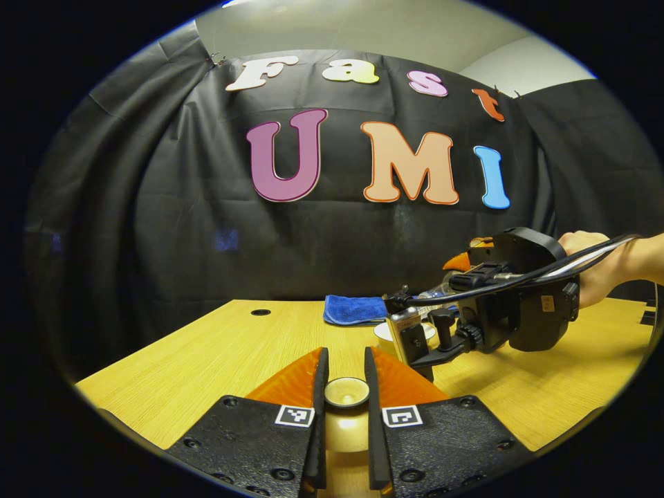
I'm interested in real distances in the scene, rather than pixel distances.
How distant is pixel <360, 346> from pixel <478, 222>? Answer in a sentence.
It's about 62.6 cm.
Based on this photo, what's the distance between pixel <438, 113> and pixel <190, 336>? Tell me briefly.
Around 107.7 cm, point to point.
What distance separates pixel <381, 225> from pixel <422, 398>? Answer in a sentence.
I get 59.8 cm.
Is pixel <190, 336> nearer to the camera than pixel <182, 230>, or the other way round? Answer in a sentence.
Pixel <190, 336> is closer to the camera.
